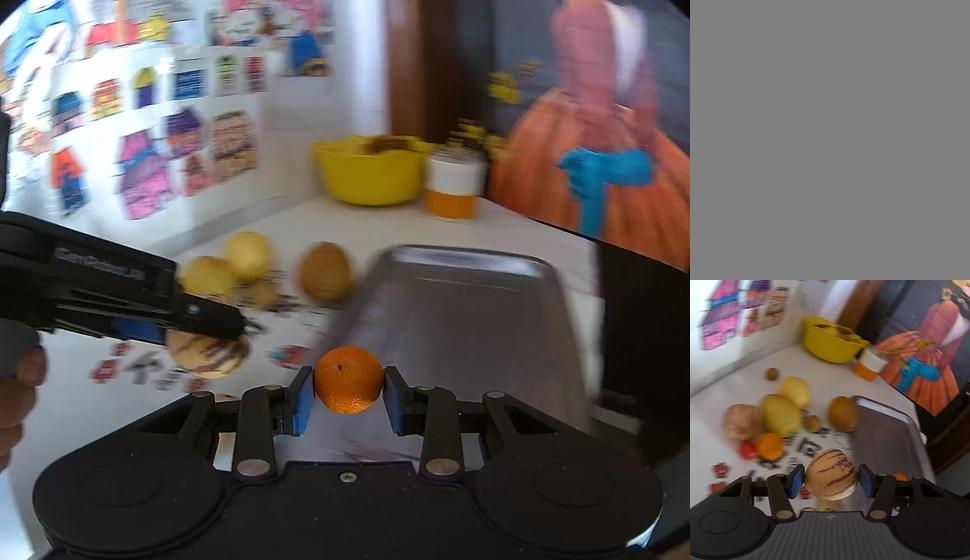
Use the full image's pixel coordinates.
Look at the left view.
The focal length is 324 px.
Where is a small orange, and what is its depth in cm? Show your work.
Pixel: (348, 379)
Opposite edges: (348, 345), (348, 414)
Apparent size = 414 - 345 = 69 px
Actual size ≈ 2.9 cm
Distance from the camera = focal length * actual size / apparent size = 324 * 2.9 / 69 = 13.6 cm
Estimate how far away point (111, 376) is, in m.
0.22
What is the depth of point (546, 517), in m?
0.04
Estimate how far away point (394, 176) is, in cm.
45.6
